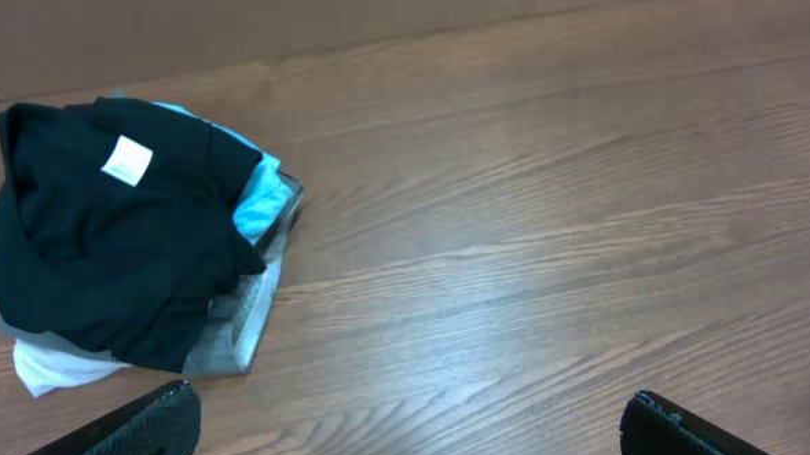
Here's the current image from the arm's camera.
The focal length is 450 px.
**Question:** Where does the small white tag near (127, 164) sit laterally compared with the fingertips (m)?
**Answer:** Something like 0.230m to the left.

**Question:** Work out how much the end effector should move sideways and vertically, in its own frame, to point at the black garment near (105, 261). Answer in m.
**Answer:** The gripper should go 0.246m to the left and 0.092m down.

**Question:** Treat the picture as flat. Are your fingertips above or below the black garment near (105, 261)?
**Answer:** The fingertips appear below the black garment near (105, 261) in the picture.

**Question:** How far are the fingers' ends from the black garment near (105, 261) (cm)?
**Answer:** Distance is 35.5cm.

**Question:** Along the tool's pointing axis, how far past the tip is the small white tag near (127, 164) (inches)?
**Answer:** The small white tag near (127, 164): 10.9in.

